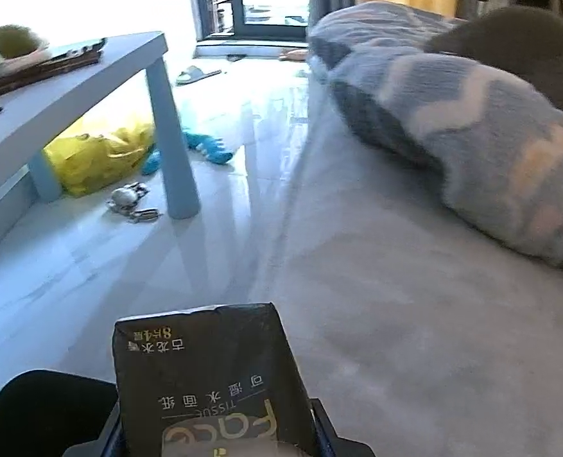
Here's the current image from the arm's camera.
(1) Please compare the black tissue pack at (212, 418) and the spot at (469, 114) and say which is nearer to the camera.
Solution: It looks like the black tissue pack at (212, 418) is nearer.
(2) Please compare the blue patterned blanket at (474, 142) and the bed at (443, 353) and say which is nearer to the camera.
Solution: It looks like the bed is nearer.
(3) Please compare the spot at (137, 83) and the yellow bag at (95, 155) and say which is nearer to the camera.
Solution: It looks like the yellow bag at (95, 155) is nearer.
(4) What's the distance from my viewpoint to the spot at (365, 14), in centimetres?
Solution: It's roughly 71.5 centimetres from the lens.
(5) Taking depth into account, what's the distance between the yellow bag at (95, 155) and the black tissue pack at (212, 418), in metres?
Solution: Looks like 1.075 metres.
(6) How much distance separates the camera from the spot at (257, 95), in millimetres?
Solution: The depth is 1566 millimetres.
